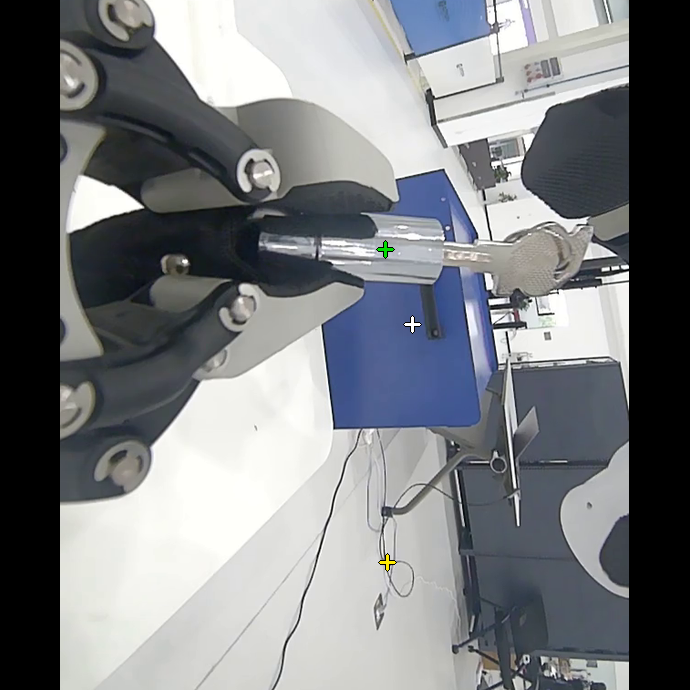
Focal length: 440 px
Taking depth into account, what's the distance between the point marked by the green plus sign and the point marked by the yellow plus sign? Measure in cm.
Just about 284.3 cm.
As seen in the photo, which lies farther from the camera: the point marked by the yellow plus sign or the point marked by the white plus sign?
The point marked by the yellow plus sign, I'd say.
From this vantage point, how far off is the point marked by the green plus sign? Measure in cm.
The depth is 12.1 cm.
